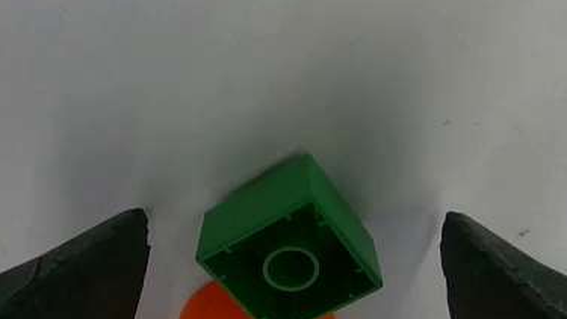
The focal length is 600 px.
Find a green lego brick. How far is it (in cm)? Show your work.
Pixel: (289, 248)
Endpoints: (242, 186), (327, 313)
Span in the image = sqrt((327 - 242)^2 + (313 - 186)^2) = 153 px
Real span ≈ 3.7 cm
Distance = focal length * real span / span in the image = 600 * 3.7 / 153 = 14.5 cm
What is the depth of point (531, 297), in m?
0.090
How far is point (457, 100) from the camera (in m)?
0.142
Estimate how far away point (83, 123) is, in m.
0.141
